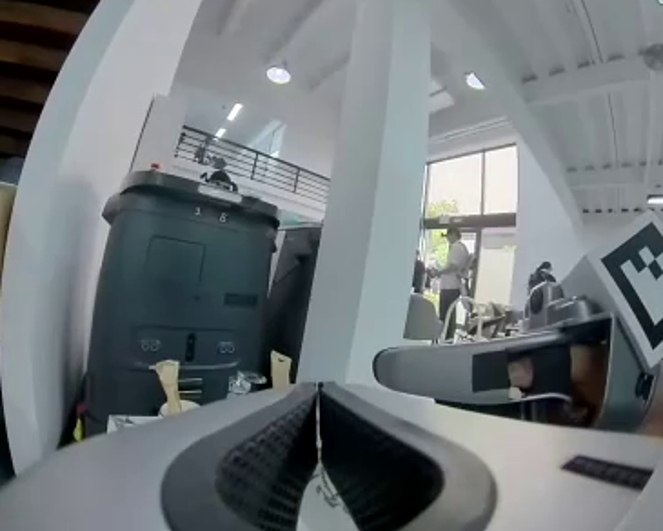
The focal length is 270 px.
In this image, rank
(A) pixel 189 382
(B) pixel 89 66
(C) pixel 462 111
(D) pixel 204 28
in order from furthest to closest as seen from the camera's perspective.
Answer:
(C) pixel 462 111
(D) pixel 204 28
(A) pixel 189 382
(B) pixel 89 66

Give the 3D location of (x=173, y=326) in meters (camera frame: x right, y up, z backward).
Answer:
(-0.447, -0.179, -0.707)

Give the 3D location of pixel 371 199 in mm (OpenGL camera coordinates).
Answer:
(109, 179, -727)

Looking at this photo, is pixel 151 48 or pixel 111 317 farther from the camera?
pixel 151 48

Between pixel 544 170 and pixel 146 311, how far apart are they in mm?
3811

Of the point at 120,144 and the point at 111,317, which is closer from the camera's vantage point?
the point at 111,317

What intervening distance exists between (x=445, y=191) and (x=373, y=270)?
6.764 m

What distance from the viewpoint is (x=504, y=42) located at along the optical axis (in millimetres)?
1414

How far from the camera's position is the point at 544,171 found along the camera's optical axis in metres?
2.710

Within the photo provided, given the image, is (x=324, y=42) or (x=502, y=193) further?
(x=502, y=193)

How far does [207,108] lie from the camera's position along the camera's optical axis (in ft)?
16.192

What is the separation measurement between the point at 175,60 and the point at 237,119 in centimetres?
358.3

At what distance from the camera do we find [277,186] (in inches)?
238.12

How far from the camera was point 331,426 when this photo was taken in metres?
0.098

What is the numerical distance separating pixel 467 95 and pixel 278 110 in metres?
3.991

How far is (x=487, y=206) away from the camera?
5718 mm

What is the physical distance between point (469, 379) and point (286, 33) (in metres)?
5.751

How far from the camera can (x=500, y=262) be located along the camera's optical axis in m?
5.406

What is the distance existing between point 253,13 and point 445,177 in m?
5.651

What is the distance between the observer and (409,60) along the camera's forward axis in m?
0.781

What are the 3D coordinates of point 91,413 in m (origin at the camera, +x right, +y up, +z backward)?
(-0.697, -0.454, -0.596)

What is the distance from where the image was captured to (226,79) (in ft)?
15.060

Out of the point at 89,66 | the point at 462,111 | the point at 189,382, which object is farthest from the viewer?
the point at 462,111
